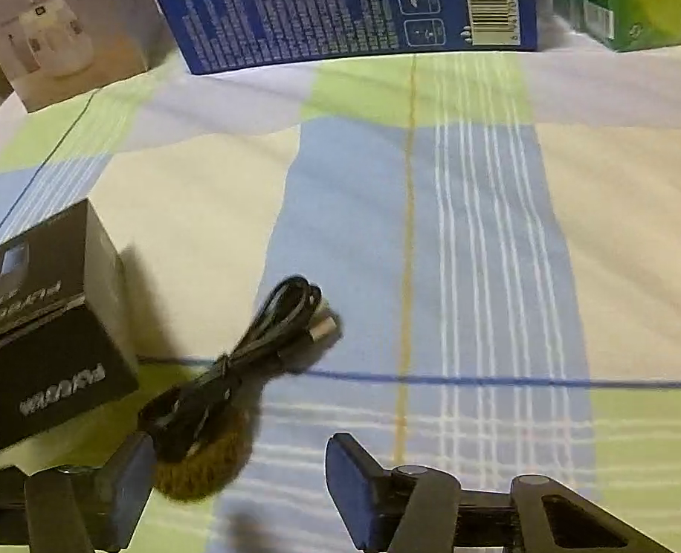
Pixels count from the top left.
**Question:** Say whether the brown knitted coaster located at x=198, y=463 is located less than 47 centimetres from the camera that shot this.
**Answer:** Yes.

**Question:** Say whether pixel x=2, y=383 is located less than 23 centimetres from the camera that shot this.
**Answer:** Yes.

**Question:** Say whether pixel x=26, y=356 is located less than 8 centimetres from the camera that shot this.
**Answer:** No.

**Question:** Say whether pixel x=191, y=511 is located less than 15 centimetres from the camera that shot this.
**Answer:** No.

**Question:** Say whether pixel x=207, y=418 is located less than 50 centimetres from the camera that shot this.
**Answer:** Yes.

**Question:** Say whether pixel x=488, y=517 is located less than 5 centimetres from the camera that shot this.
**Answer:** No.

